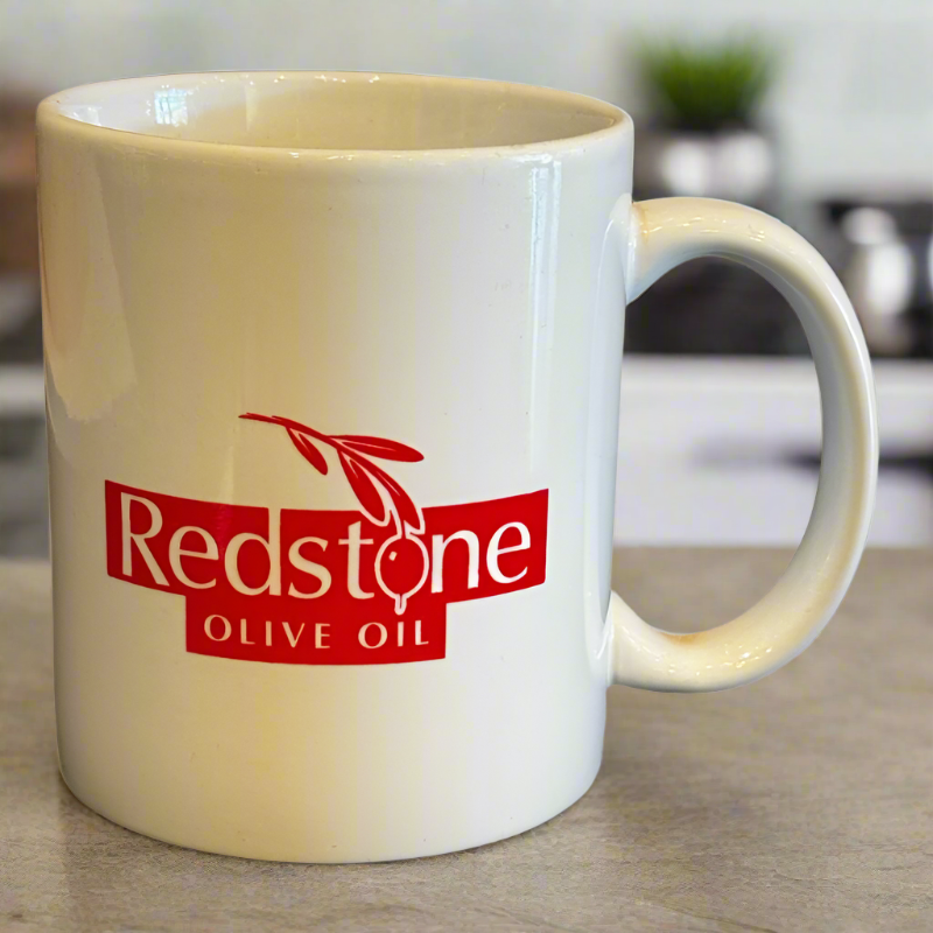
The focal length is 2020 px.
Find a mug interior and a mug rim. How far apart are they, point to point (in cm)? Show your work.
Mug interior: at (336, 109), depth ~ 32.4 cm
Mug rim: at (339, 153), depth ~ 25.3 cm
Offset in the image plane ~ 1.9 cm
Depth offset = 32.4 - 25.3 = 7.1 cm
Distance = sqrt(offset in the image plane**2 + depth offset**2) = sqrt(1.9**2 + 7.1**2) = 7.3 cm
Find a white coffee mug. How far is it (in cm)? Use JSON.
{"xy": [371, 451], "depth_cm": 26.0}
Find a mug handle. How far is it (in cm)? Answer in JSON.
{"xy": [839, 449], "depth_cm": 28.9}
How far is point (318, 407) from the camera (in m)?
0.260
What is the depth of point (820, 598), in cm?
29.5
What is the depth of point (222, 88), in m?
0.316
